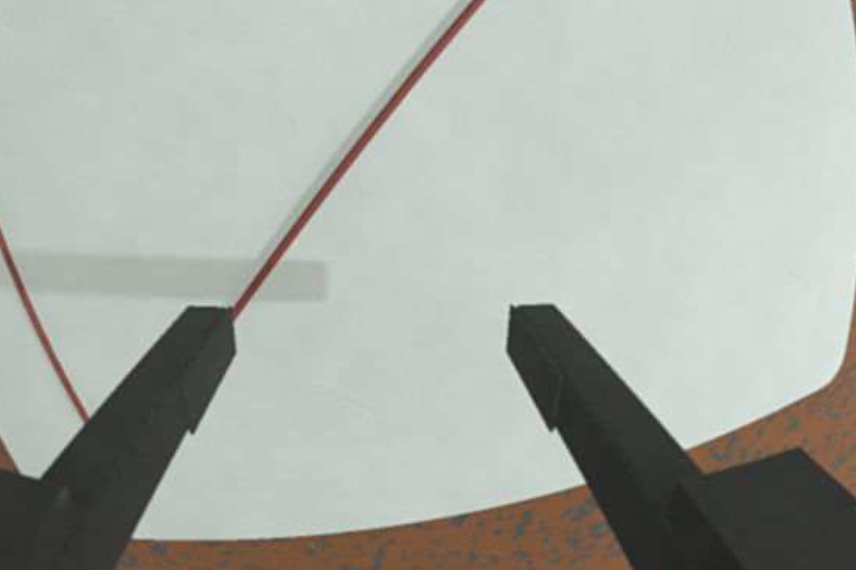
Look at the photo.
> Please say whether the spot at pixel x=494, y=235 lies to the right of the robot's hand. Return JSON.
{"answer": true}
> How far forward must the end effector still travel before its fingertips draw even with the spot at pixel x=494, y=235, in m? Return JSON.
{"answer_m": 0.038}
